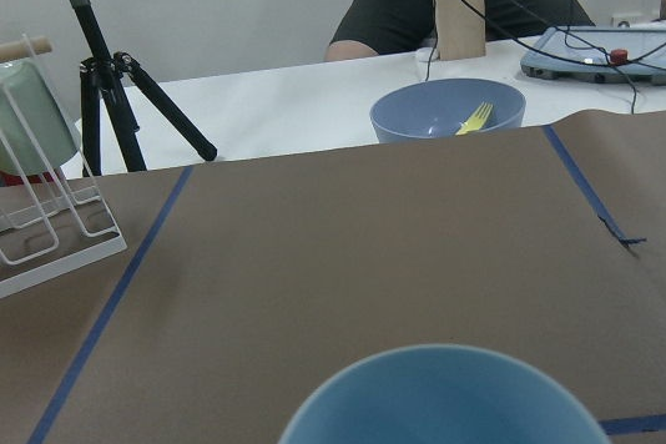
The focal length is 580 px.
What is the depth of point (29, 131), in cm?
47.2
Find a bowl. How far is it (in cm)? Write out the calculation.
Position in the image: (422, 110)
Endpoints: (370, 116), (524, 98)
Size in pixels = √((524 - 370)² + (116 - 98)²) = 155 px
Actual size ≈ 19.6 cm
Depth = focal length × actual size / size in pixels = 580 × 19.6 / 155 = 73.3 cm
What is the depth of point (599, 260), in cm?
43.7
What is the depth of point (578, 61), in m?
0.995
